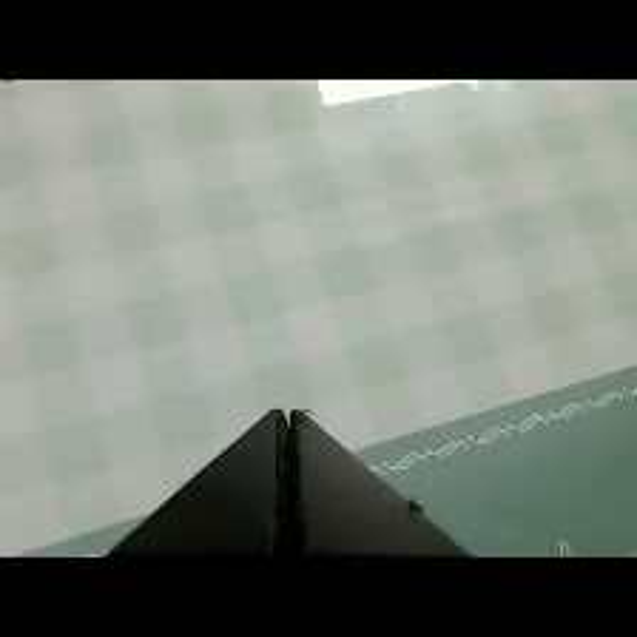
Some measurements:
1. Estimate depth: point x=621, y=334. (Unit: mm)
around 560 mm
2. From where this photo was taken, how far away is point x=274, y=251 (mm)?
around 541 mm
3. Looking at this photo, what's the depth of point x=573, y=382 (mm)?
around 544 mm
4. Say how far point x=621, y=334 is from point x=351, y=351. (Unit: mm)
around 227 mm
